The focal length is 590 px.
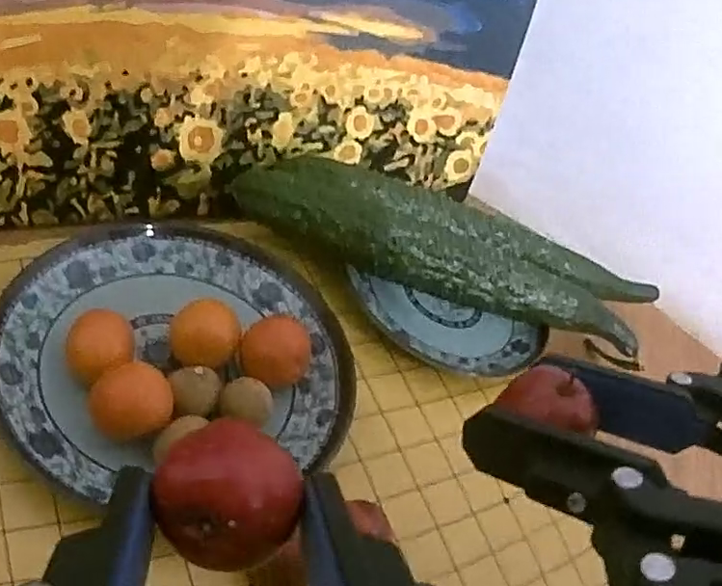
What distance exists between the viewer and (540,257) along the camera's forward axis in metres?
0.380

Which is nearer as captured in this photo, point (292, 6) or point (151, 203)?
point (292, 6)

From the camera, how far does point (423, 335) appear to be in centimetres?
34.7

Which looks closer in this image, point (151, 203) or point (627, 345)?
point (151, 203)

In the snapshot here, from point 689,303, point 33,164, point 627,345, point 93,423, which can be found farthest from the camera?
point 689,303

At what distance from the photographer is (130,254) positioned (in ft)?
0.993

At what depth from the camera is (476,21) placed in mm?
358

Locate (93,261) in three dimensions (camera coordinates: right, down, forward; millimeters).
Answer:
(-141, -18, 289)

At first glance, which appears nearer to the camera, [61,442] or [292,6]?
[61,442]

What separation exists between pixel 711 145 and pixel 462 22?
0.227 metres

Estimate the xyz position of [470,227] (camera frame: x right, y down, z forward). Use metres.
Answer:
(0.070, -0.041, 0.366)

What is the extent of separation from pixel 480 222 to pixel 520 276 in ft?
0.154

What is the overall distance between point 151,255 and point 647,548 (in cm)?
28.1

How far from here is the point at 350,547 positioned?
9.1 cm

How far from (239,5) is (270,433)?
22.1cm

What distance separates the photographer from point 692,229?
1.464 feet

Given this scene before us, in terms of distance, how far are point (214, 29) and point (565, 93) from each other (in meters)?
0.275

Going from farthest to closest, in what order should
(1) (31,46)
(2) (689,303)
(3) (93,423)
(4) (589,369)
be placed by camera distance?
(2) (689,303) → (1) (31,46) → (3) (93,423) → (4) (589,369)

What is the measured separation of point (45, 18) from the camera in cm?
24.0

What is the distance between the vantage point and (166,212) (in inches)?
13.77

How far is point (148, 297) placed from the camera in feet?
0.965

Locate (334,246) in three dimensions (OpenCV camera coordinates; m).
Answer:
(-0.014, -0.026, 0.326)

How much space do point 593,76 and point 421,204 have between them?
19.2cm
